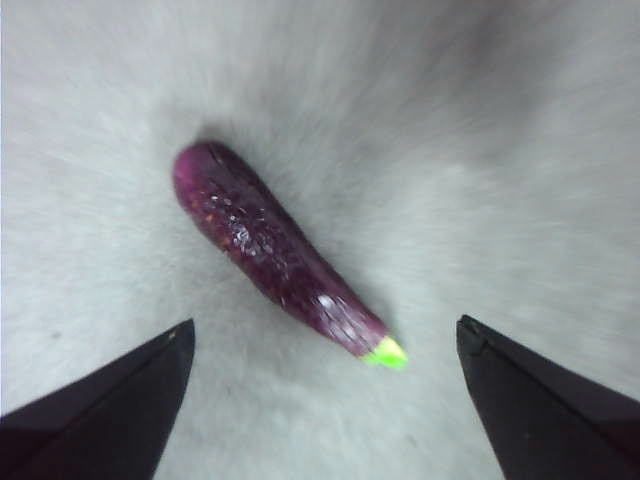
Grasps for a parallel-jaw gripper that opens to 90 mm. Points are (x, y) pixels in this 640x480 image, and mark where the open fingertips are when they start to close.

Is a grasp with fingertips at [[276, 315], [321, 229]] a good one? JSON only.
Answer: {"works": true}

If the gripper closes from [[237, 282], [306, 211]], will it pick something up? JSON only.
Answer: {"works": true}

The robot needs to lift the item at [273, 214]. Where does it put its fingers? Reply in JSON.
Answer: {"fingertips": [[252, 304], [331, 237]]}

